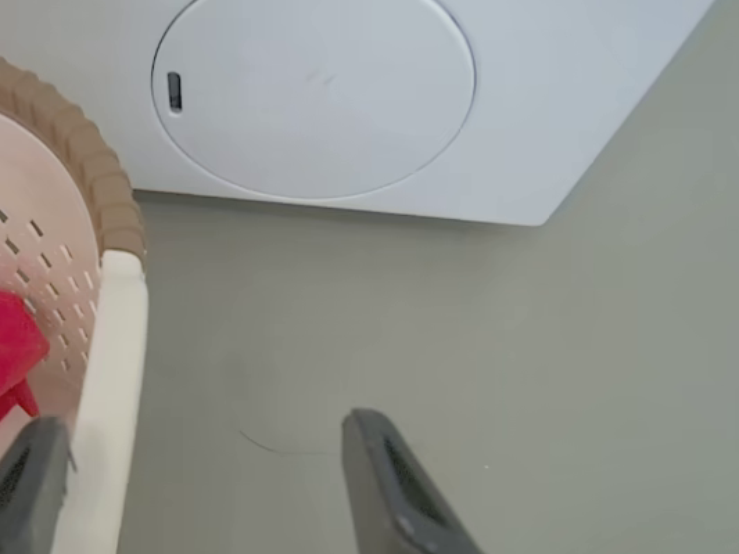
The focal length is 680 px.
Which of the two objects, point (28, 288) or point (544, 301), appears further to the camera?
point (544, 301)

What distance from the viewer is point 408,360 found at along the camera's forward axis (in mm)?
324

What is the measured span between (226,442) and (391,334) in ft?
0.307

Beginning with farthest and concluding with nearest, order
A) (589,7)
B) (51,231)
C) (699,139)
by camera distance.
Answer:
(699,139), (589,7), (51,231)

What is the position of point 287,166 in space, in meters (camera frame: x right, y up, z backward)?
(-0.037, 0.050, -0.317)

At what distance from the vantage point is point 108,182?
0.536ft

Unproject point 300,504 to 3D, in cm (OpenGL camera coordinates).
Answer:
(-2.7, -9.5, -28.0)

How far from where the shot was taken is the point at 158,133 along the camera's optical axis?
29.1 cm

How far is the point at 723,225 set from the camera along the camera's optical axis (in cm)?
39.6

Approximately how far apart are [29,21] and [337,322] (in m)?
0.180

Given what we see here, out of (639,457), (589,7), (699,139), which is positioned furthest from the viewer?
(699,139)

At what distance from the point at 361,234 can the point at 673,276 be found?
15.0cm

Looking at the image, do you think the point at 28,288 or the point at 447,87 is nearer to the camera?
the point at 28,288

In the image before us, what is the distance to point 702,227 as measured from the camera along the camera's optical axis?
393mm

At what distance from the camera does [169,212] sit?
33.6cm

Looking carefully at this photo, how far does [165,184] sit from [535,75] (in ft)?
0.525

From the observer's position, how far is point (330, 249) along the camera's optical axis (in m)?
0.347

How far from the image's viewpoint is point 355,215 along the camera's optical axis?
361 mm

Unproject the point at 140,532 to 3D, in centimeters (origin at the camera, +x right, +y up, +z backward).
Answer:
(-9.1, -10.4, -25.8)

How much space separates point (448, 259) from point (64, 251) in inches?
7.95

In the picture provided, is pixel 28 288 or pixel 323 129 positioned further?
pixel 323 129

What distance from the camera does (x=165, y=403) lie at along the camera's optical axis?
28.8cm

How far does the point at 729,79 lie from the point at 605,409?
0.746 feet
